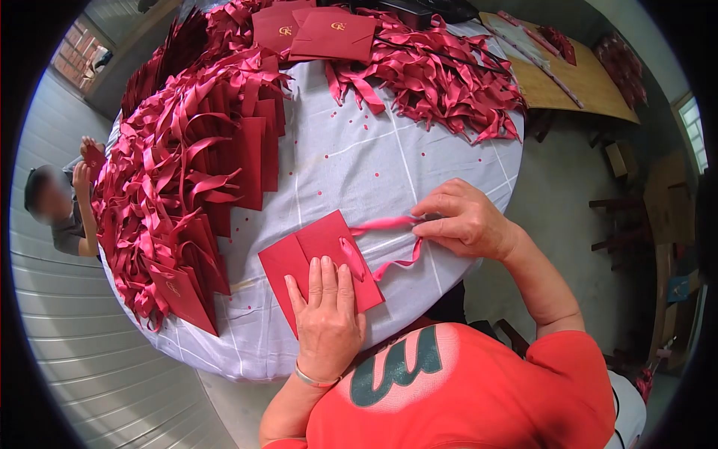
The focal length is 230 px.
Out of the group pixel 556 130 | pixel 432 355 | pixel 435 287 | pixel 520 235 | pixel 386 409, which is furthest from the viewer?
pixel 556 130

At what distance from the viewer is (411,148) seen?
1.066ft

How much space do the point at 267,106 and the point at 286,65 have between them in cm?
20.8

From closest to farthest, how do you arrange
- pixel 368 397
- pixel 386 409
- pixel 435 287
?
pixel 386 409 < pixel 368 397 < pixel 435 287

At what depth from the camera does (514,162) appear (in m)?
0.317

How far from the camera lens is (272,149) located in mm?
298

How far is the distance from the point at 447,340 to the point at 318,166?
0.957 ft

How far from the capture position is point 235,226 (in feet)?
1.050

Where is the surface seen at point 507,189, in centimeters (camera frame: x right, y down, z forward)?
(22.5, -6.0, 30.9)

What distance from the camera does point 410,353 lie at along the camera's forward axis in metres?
0.235

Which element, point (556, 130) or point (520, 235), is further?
point (556, 130)

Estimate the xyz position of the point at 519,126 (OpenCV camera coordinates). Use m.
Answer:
(0.293, -0.191, 0.332)

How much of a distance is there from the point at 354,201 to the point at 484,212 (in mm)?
171

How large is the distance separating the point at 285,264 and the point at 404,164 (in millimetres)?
220

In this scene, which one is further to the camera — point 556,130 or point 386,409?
point 556,130

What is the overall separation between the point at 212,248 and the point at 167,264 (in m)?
0.079

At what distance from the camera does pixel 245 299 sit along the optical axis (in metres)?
0.303

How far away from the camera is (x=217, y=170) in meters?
0.263

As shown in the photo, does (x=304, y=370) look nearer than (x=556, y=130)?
Yes

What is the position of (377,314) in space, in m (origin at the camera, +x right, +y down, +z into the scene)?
(0.018, 0.116, 0.293)

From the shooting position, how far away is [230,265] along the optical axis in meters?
0.307

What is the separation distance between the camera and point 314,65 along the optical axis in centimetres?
36.6

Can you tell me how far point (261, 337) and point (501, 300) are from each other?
1.227m
